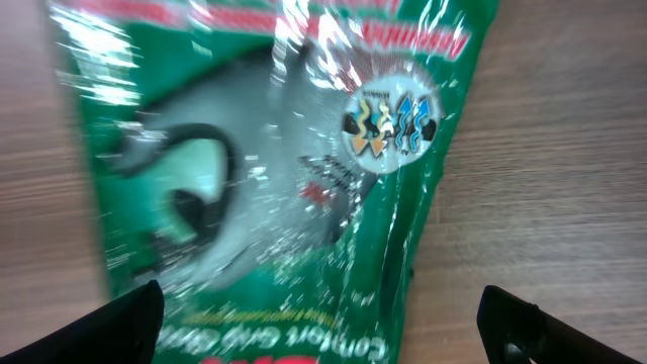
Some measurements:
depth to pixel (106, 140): 4.7 inches
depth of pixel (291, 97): 4.5 inches
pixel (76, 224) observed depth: 5.3 inches
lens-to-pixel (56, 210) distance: 5.2 inches
